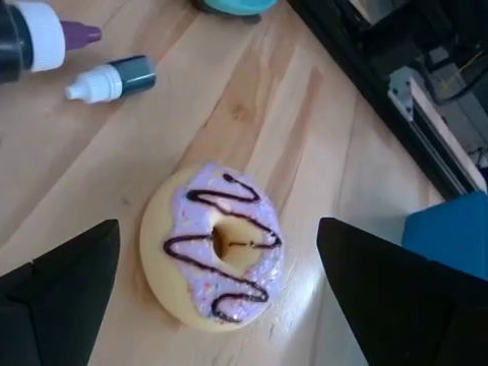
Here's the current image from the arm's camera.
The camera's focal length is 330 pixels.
When the small blue-capped bottle at <122, 77> is spotted after the donut during a straight side-to-side glance across the photo, toward which side, left or right, is the glance moving? -> left
Sorting the small blue-capped bottle at <122, 77> and the donut by pixel row counted from the top, smallest first, which ends up first in the list: the small blue-capped bottle at <122, 77> or the donut? -> the small blue-capped bottle
From the camera's view, can you rule out the small blue-capped bottle at <122, 77> being to the left of the donut? -> no
